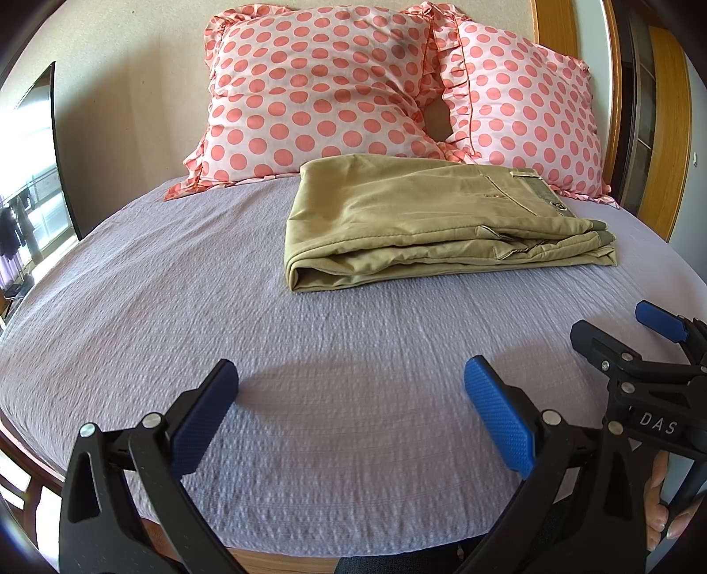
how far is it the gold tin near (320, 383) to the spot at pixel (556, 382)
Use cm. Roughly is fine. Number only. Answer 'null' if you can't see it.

null

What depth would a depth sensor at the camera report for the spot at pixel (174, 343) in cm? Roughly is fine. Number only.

13

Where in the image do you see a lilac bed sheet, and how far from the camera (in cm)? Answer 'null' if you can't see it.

(221, 309), 15cm

